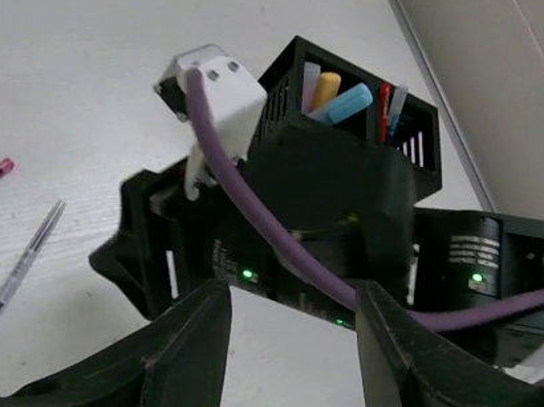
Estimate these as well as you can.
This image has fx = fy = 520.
the point at (x=315, y=32) depth estimate: 0.72 meters
the organizer @ (x=365, y=122) camera range: 0.51 meters
depth order the point at (x=182, y=332) vs the point at (x=109, y=72) - farther: the point at (x=109, y=72)
the point at (x=162, y=89) → the organizer @ (x=365, y=122) length: 0.28 meters
sensor-to-point at (x=162, y=89) distance: 0.28 meters
nearer to lens (the point at (x=90, y=397) / the point at (x=484, y=179)): the point at (x=90, y=397)
